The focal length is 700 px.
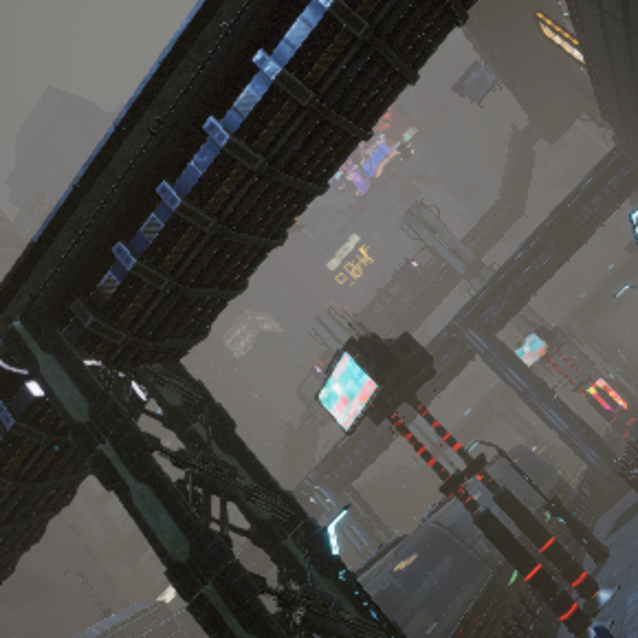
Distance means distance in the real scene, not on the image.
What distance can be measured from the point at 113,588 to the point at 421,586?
166ft

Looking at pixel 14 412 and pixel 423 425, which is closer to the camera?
pixel 14 412

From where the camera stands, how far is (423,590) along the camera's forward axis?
68.2ft

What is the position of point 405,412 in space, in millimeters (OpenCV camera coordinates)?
(5231, 5432, 41690)

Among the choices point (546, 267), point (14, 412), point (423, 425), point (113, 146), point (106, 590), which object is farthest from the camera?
point (423, 425)

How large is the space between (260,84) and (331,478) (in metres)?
35.3

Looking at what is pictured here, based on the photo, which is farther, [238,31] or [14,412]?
[14,412]

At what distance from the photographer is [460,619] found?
2066 cm

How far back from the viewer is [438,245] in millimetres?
64476

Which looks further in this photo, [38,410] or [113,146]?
[38,410]

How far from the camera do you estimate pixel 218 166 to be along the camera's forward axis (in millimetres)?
11628

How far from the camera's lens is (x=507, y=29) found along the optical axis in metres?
43.0

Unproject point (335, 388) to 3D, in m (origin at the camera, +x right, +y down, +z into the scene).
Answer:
(0.51, 1.90, 19.90)

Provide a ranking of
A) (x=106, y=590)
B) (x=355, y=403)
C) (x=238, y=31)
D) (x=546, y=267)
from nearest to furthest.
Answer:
(x=238, y=31) → (x=355, y=403) → (x=546, y=267) → (x=106, y=590)

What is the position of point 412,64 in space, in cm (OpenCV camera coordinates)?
(169, -455, 1230)

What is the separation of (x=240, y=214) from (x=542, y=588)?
1223 cm

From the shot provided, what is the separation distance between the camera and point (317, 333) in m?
70.3

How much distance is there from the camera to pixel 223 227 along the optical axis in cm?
1203

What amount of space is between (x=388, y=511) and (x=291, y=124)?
7011 centimetres

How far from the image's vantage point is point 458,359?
40284mm

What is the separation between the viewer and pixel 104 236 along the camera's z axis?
12221 millimetres

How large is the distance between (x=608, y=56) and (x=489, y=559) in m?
18.6

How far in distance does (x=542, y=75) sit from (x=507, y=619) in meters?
43.5
